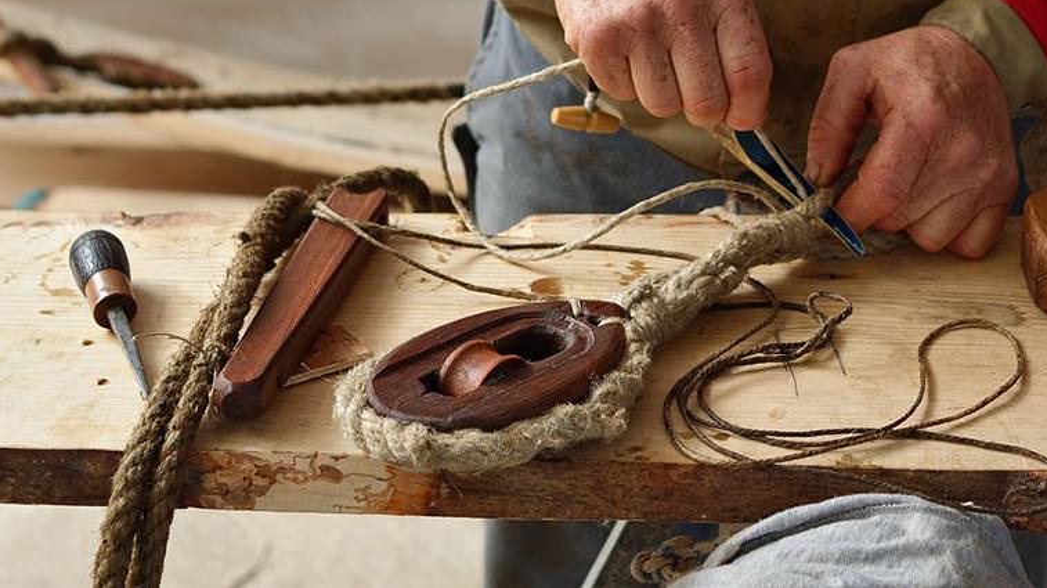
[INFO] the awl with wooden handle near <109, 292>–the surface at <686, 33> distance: 11.9 in.
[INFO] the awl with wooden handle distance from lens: 41.9 in.
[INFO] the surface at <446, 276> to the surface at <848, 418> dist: 8.9 in.
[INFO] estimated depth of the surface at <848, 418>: 39.9 in.
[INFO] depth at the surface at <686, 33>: 42.8 in.
